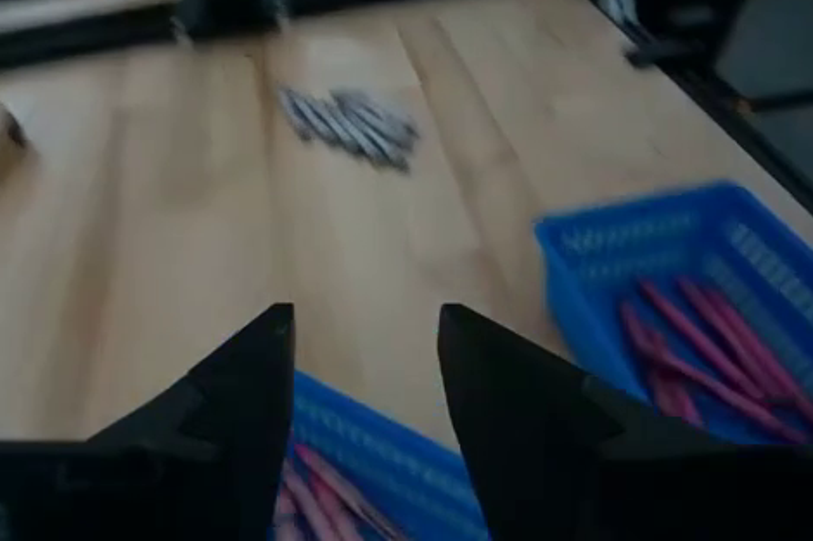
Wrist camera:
- gap fingertips the slotted blue plastic basket at (699, 232) (centimetres): 27.6
